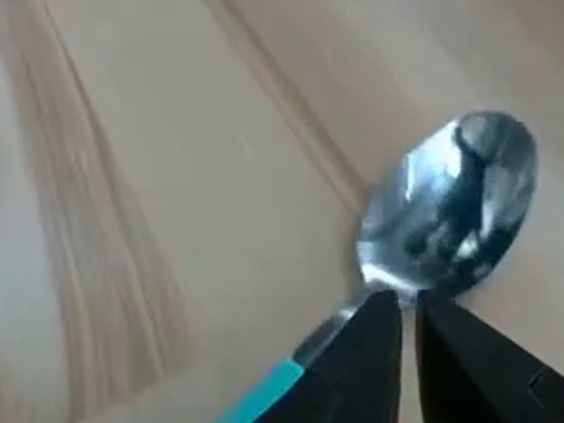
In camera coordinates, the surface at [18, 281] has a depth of 0.16 meters.
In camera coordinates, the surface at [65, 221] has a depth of 0.17 meters.
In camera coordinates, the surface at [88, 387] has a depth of 0.14 meters.
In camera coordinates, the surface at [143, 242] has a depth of 0.16 meters.
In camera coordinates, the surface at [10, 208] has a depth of 0.17 meters.
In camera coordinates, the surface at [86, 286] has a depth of 0.16 meters.
